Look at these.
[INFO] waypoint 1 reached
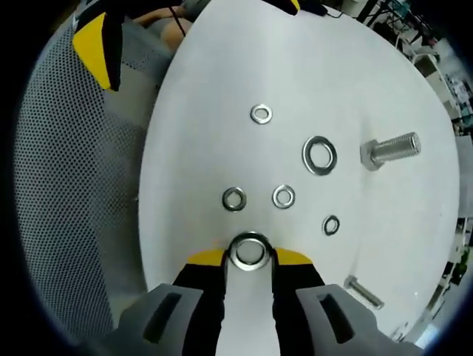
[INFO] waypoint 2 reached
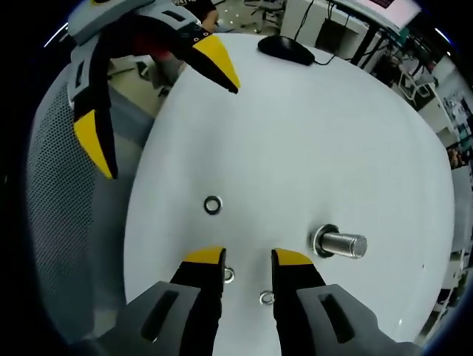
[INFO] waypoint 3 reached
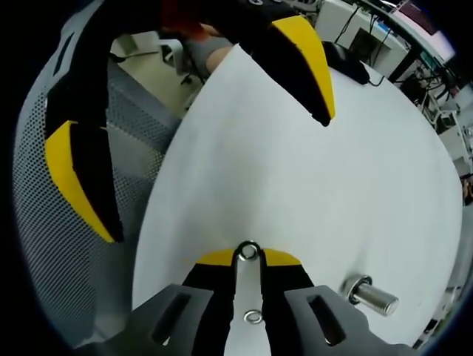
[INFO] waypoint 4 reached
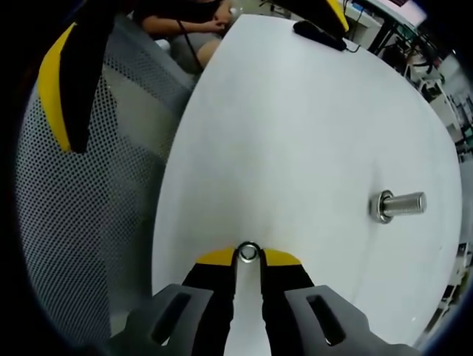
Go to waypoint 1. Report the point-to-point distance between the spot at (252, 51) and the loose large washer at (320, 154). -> approx 137 mm
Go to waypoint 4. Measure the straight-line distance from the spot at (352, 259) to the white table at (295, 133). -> approx 143 mm
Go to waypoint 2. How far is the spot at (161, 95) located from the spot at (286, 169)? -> Best guess: 1125 mm.
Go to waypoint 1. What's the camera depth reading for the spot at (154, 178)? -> Somewhere near 126 mm.
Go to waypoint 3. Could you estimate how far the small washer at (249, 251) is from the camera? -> 123 mm or so.
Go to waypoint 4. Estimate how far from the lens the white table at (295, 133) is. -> Around 143 mm.
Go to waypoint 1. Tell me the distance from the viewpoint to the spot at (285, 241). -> The spot at (285, 241) sits about 124 mm away.
